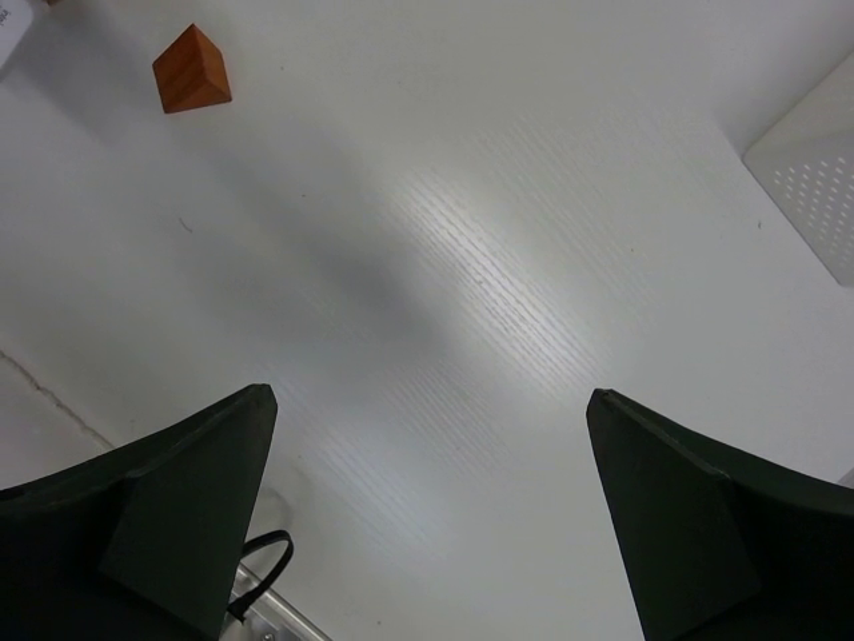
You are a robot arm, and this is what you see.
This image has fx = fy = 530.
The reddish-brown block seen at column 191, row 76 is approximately 4.1 centimeters in width.
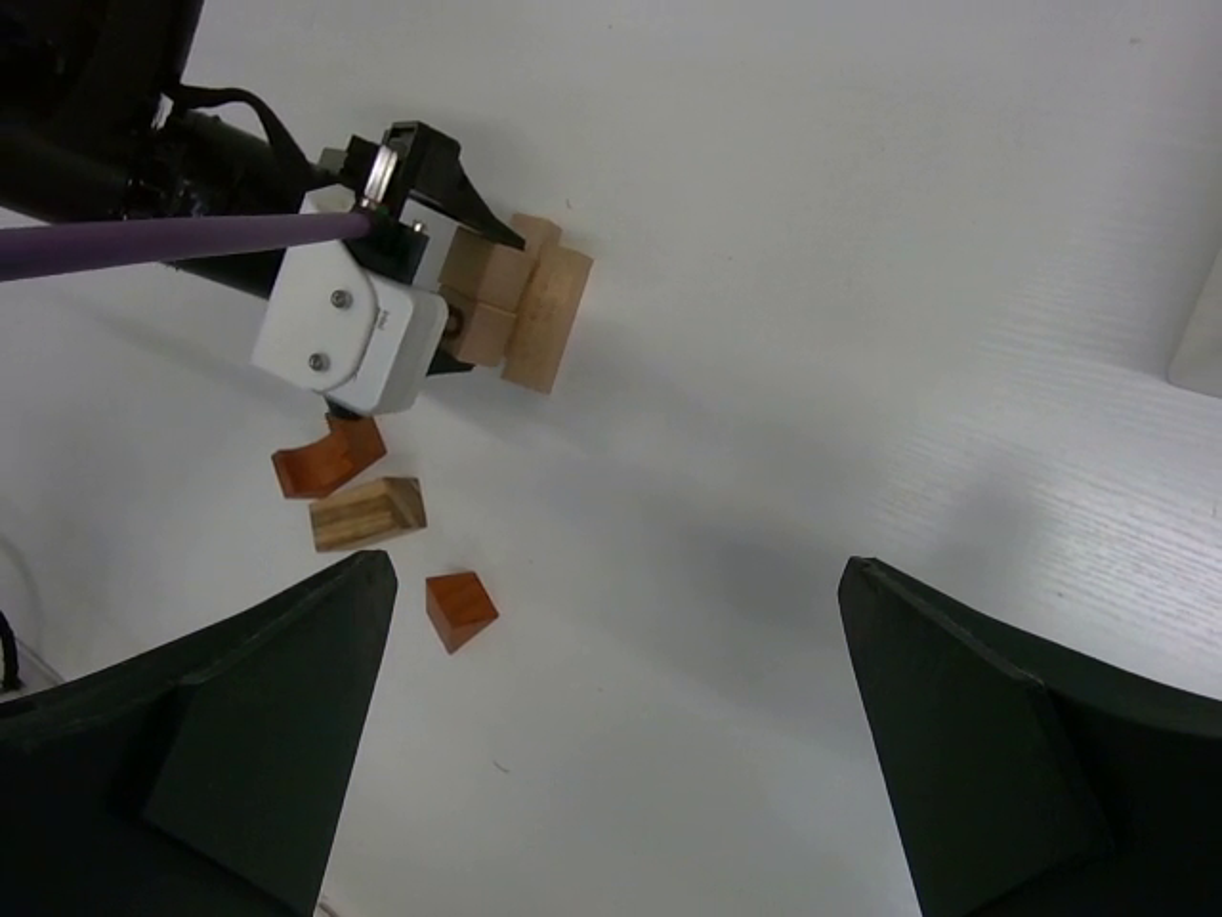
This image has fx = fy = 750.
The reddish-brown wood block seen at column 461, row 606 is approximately 3.2 centimeters in width.
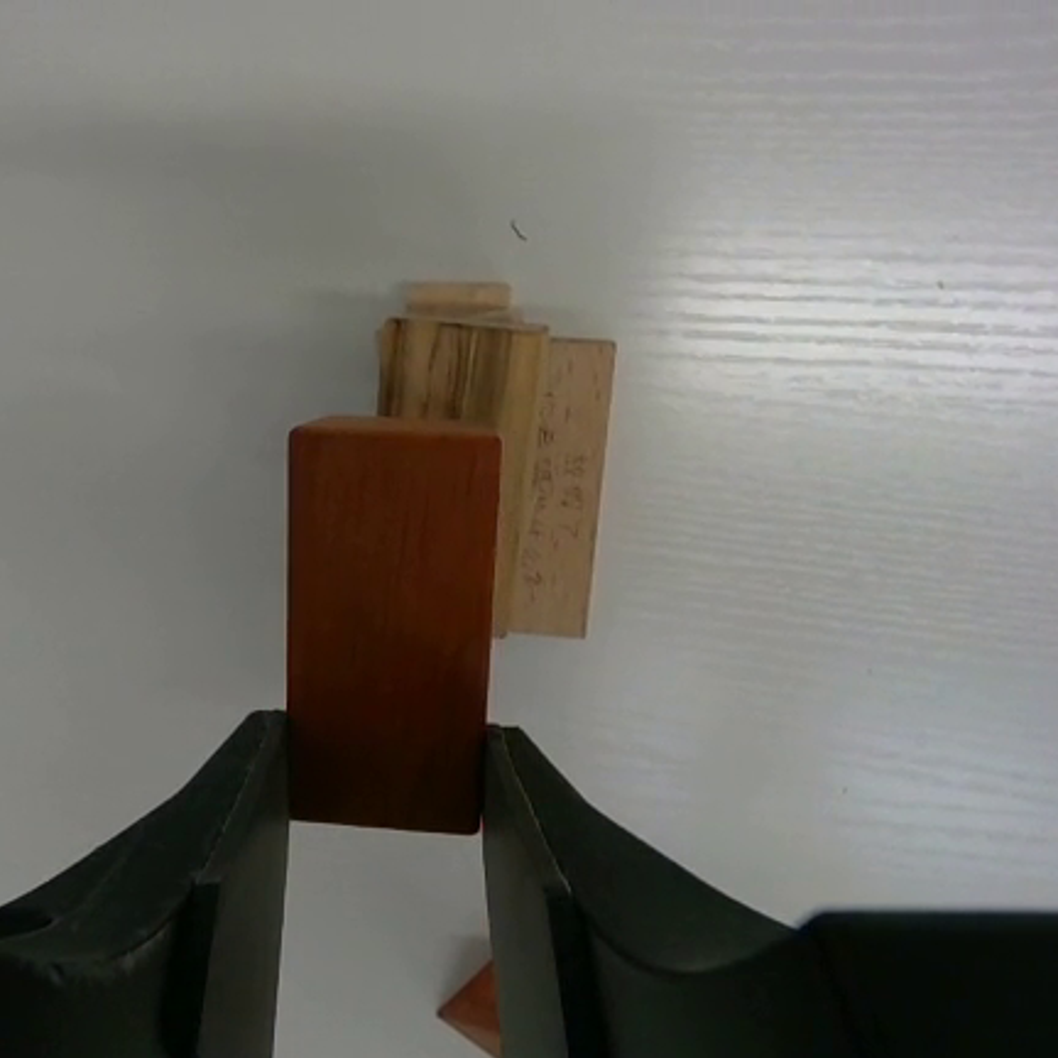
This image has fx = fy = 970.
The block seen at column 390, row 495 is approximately 2.9 centimeters in width.
